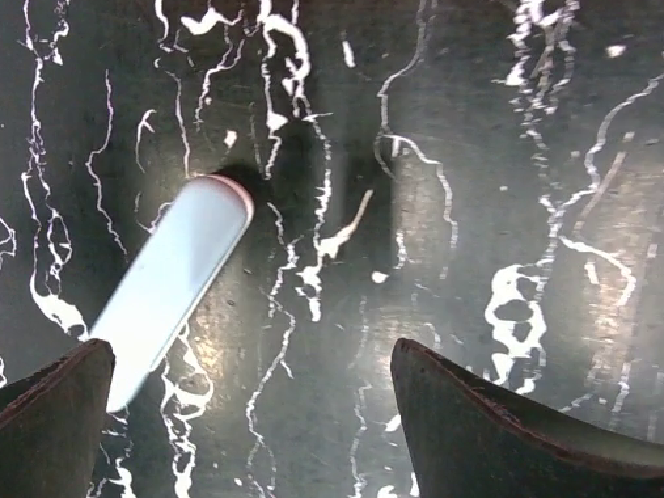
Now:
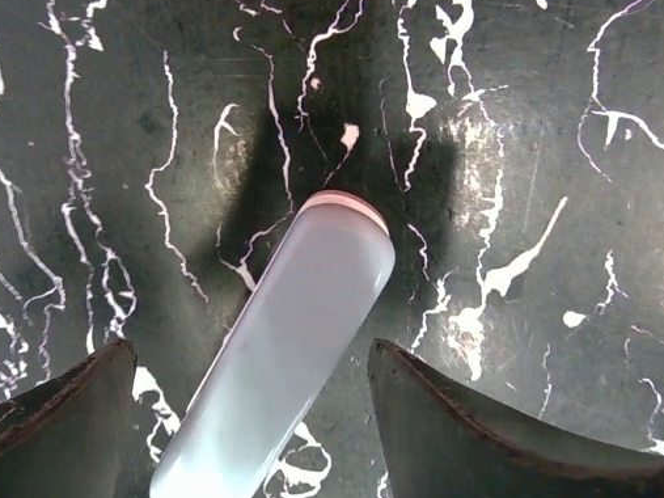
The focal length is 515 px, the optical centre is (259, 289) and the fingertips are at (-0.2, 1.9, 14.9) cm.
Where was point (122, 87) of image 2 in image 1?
[74, 91]
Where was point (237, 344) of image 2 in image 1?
[136, 265]
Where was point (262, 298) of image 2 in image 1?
[155, 236]
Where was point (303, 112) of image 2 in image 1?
[199, 119]
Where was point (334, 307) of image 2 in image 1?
[203, 244]
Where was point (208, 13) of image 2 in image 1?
[138, 47]
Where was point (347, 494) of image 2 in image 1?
[225, 416]
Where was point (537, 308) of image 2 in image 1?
[355, 268]
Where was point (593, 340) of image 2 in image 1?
[392, 292]
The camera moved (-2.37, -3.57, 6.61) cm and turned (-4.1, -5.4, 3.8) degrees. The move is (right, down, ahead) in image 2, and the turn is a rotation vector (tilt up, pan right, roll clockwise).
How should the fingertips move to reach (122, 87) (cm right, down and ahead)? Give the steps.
Same point in image 1: (74, 91)
Lens distortion: small, but the shift is too small to rely on once the turn is undone
Depth by eye ≈ 16.1 cm
Right of the camera = (x - centre x) * depth / focal length = (122 - 259) * 16.1 / 515 = -4.3 cm
Down from the camera = (y - centre y) * depth / focal length = (87 - 289) * 16.1 / 515 = -6.3 cm
From the fingertips = (right, down, depth) - fingertips = (-4.3, -6.3, 16.1) - (-0.2, 1.9, 14.9) = (-4.1, -8.2, 1.2) cm
Between the fingers? no
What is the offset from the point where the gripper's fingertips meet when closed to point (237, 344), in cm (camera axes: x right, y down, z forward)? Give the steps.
Same point in image 1: (136, 265)
Lens distortion: small
Corrected for the turn = (136, 265) rotated by (4.1, 5.4, -3.8) degrees = (183, 235)
Shift in y = 235 - 344 = -109 px
Pixels from centre = 235 - 289 = -54 px
Depth = (focal length * move down - pixels from centre * move ahead) / shift = (515 * (-3.57) - (-54) * 6.61) / (-109) = (-1838.55 - (-356.94)) / (-109) = -1481.61 / (-109) = 13.6 cm
Right of the camera = (x - centre x) * depth / focal length = (237 - 259) * 13.6 / 515 = -0.6 cm
Down from the camera = (y - centre y) * depth / focal length = (344 - 289) * 13.6 / 515 = 1.5 cm
From the fingertips = (right, down, depth) - fingertips = (-0.6, 1.5, 13.6) - (-0.2, 1.9, 14.9) = (-0.4, -0.4, -1.3) cm
Between the fingers? maybe
